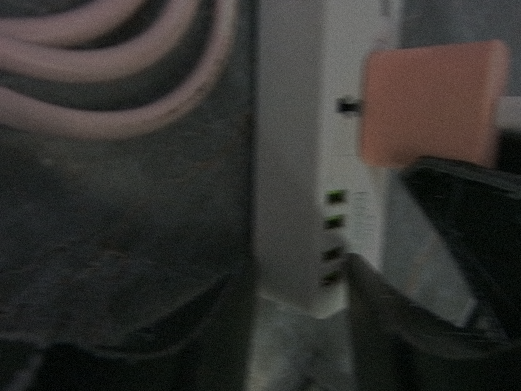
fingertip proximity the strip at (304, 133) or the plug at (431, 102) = the strip
